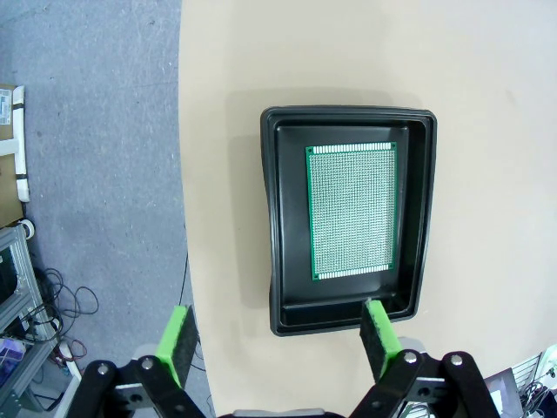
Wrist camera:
What's farther from the viewpoint: the spot at pixel (110, 109) or the spot at pixel (437, 110)? the spot at pixel (110, 109)
Less than 300 cm between the lens and the spot at pixel (65, 336)? Return a boolean. true
Depth check: which is nearer the camera, the spot at pixel (427, 232) or the spot at pixel (174, 199)? the spot at pixel (427, 232)
